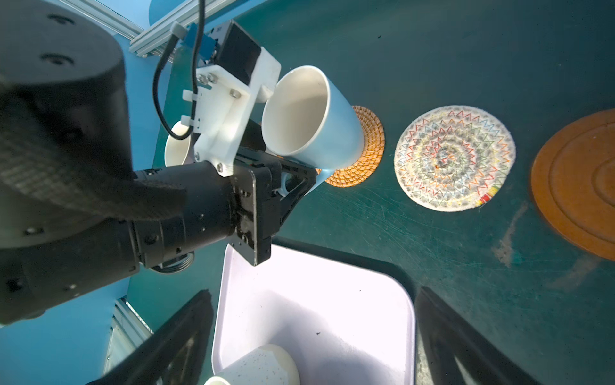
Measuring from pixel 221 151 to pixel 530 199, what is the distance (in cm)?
26.4

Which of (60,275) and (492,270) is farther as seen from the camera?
(492,270)

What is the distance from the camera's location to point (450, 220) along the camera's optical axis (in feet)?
0.74

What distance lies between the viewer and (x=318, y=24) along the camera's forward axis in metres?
0.36

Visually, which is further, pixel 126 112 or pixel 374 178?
pixel 374 178

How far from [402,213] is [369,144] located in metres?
0.09

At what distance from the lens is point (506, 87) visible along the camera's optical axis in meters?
0.21

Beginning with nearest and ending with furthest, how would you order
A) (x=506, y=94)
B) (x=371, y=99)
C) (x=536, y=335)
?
(x=536, y=335)
(x=506, y=94)
(x=371, y=99)

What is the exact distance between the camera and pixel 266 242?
0.466 feet

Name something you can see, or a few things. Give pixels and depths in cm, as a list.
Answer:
- blue cup (344, 135): 20.2 cm

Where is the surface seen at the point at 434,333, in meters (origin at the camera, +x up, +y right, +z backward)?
(-0.055, 0.047, -0.081)

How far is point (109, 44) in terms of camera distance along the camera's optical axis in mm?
63

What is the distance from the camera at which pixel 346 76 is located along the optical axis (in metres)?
0.32

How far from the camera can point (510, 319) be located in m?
0.19

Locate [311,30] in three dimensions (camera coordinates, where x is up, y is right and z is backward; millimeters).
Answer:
(236, 5, -372)

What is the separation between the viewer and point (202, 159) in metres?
0.14

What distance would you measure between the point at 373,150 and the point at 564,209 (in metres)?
0.17

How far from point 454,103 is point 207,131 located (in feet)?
0.82
